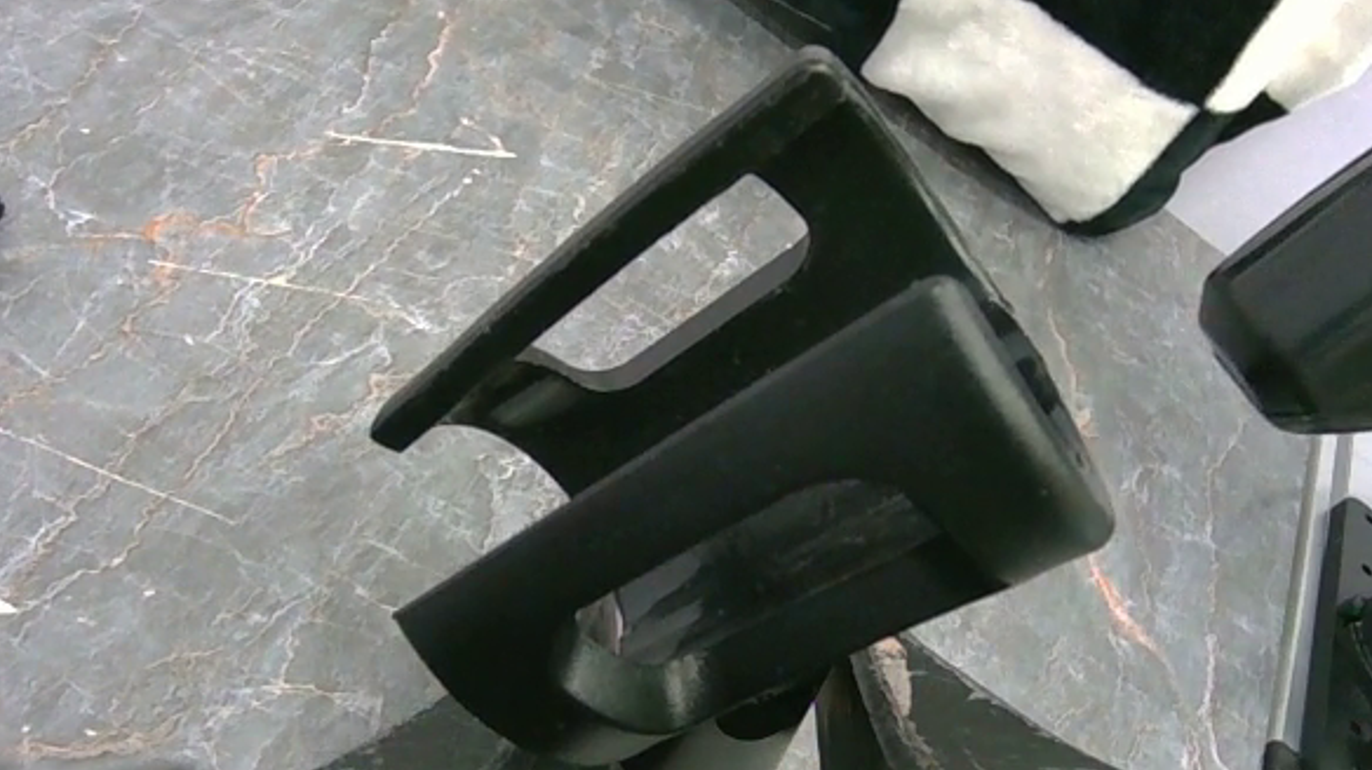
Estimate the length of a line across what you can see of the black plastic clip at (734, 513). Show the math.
Actual size ≈ 4.0 cm
Opposite edges: (558, 249), (833, 661)
Size in the image = √((833 − 558)² + (661 − 249)²) = 495 px
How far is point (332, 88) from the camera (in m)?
0.376
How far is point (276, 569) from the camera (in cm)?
26.3
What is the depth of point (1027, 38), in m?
0.462
